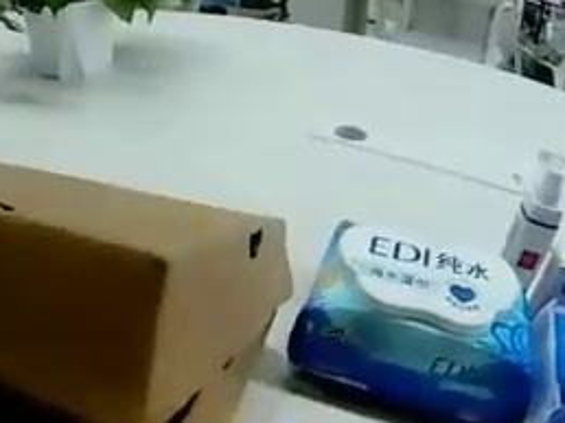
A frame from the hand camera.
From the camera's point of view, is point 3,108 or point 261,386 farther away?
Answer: point 3,108
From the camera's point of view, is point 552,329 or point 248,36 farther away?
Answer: point 248,36
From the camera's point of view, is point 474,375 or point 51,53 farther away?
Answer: point 51,53
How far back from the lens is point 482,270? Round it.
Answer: 25 centimeters
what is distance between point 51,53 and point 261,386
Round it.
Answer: 63 centimeters
